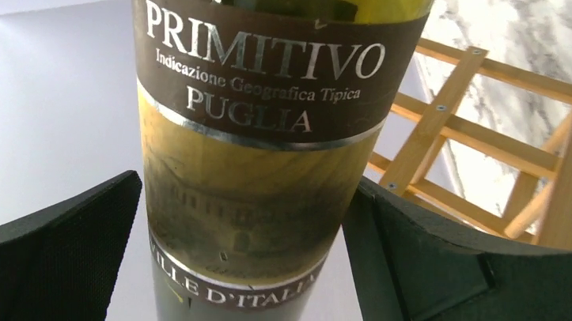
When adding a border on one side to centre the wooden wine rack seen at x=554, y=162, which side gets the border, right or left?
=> right
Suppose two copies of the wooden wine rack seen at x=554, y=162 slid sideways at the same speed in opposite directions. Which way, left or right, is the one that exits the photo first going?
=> right
